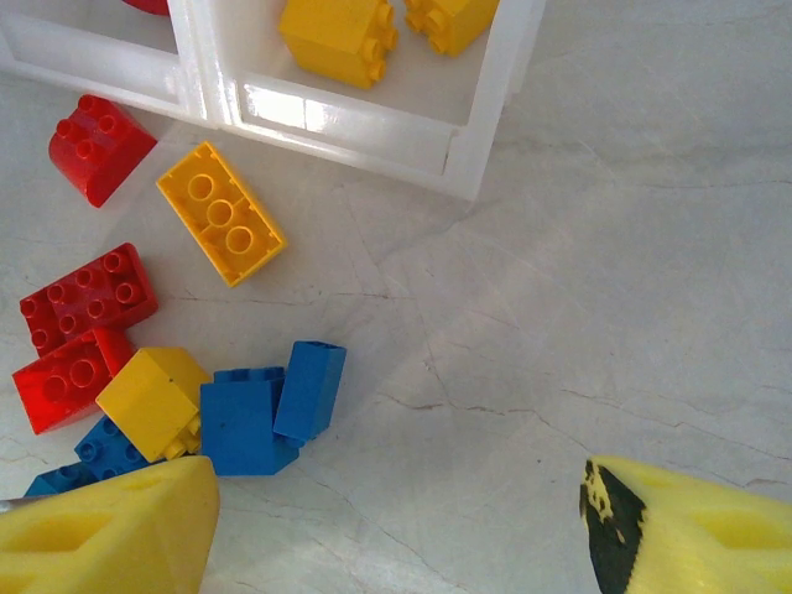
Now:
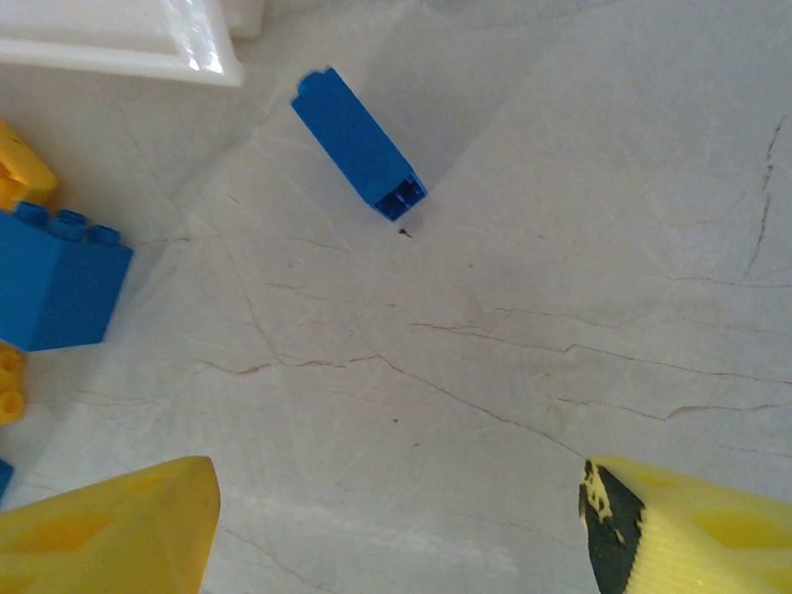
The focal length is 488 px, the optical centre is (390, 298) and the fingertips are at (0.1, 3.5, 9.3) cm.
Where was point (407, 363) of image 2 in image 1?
[554, 418]
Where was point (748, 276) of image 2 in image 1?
out of view
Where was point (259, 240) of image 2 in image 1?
[446, 308]
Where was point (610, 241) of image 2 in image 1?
[716, 352]
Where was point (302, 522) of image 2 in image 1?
[451, 533]
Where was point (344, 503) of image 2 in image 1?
[488, 520]
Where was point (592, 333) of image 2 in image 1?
[696, 416]
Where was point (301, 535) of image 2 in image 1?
[449, 542]
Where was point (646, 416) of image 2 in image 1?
[730, 482]
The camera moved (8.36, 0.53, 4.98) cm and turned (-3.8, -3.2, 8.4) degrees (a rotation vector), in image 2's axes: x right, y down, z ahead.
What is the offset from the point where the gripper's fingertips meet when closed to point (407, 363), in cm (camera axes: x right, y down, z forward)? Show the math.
In image 1: (554, 418)
Lens distortion: small
Corrected for the turn = (554, 418) rotated by (3.8, 3.2, -8.4) degrees = (596, 359)
Shift in x = 596 - 407 = 189 px
Pixels from centre = 596 - 390 = 206 px
Depth = (focal length × move right - pixels from centre × move ahead) / shift = (488 × 8.36 - 206 × 4.98) / 189 = (4079.68 - 1025.88) / 189 = 3053.8 / 189 = 16.2 cm
Right of the camera = (x - centre x) × depth / focal length = (407 - 390) × 16.2 / 488 = 0.6 cm
Down from the camera = (y - centre y) × depth / focal length = (363 - 298) × 16.2 / 488 = 2.2 cm
Offset = (right, down, depth) - fingertips = (0.6, 2.2, 16.2) - (0.1, 3.5, 9.3) = (0.5, -1.3, 6.9) cm
Is that point where the fingertips would close? no
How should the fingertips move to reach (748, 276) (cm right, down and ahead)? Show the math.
In image 1: out of view, so can't triangulate
Depth ≈ 13.9 cm
Right of the camera = (x - centre x) × depth / focal length = (748 - 390) × 13.9 / 488 = 10.2 cm
Down from the camera = (y - centre y) × depth / focal length = (276 - 298) × 13.9 / 488 = -0.6 cm
Offset = (right, down, depth) - fingertips = (10.2, -0.6, 13.9) - (0.1, 3.5, 9.3) = (10.1, -4.1, 4.6) cm
Is that point where the fingertips would close? no
